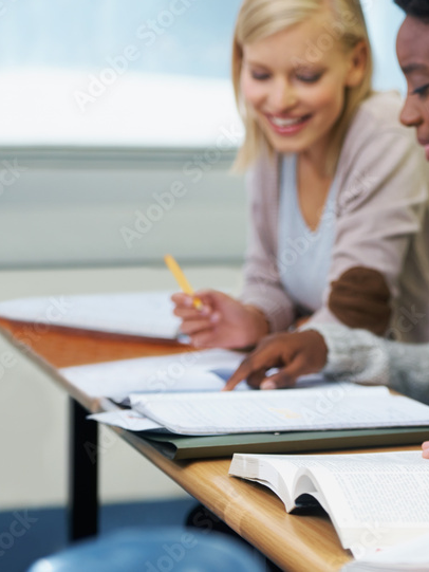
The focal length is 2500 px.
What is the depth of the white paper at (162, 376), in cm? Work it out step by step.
Endpoints: (63, 378), (243, 357)
True size ≈ 19.9 cm
Size in the image = √((243 − 63)² + (378 − 357)²) = 181 px
Depth = focal length × true size ÷ size in the image = 2500 × 19.9 ÷ 181 = 274.9 cm
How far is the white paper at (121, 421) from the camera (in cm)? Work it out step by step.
Endpoints: (96, 413), (163, 431)
True size ≈ 6.9 cm
Size in the image = √((163 − 96)² + (431 − 413)²) = 69 px
Depth = focal length × true size ÷ size in the image = 2500 × 6.9 ÷ 69 = 250.0 cm
